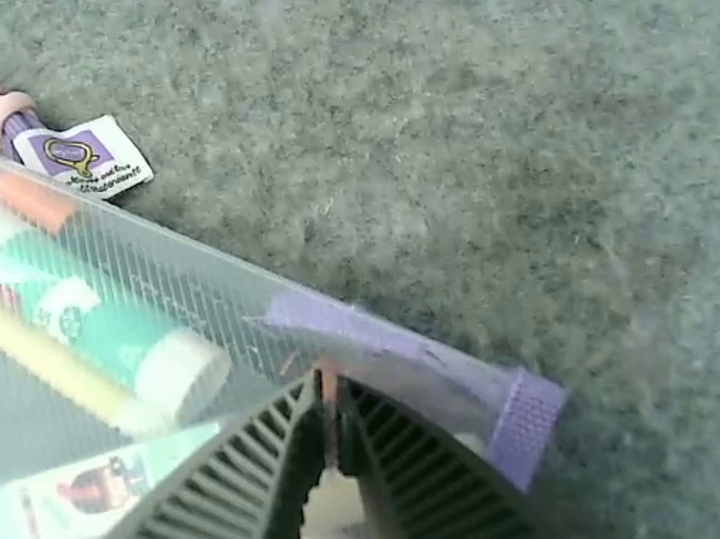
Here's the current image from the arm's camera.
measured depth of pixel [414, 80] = 6.4 inches
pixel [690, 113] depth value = 6.0 inches
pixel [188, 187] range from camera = 6.4 inches
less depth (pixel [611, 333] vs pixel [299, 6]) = pixel [611, 333]
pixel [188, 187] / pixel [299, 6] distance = 2.3 inches
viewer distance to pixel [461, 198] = 6.0 inches
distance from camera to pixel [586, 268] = 5.8 inches
